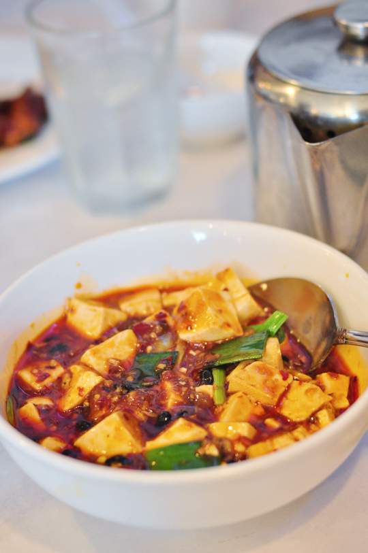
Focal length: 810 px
How far back from the lens is the green onion segment at pixel (179, 457)?
1: 34.4 inches 2: 55.4 inches 3: 13.2 inches 4: 21.3 inches
3
The tofu cube at pixel (112, 437), length end to end?
1: 1.1 inches 2: 2.1 inches
1
Find the depth of the tofu cube at pixel (112, 437).
1: 13.6 inches 2: 7.8 inches 3: 4.5 inches
1
